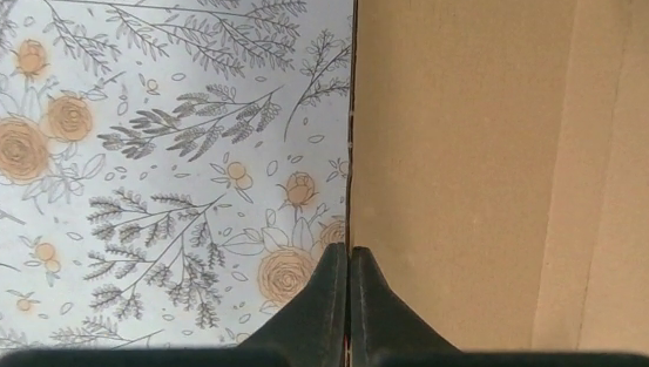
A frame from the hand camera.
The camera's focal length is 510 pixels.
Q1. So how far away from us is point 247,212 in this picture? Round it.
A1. approx. 30 centimeters

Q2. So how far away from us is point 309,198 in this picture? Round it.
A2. approx. 29 centimeters

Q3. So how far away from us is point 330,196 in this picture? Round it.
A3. approx. 29 centimeters

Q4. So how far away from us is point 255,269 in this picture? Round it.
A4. approx. 31 centimeters

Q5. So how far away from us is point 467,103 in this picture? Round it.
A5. approx. 25 centimeters

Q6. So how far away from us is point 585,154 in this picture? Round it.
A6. approx. 25 centimeters

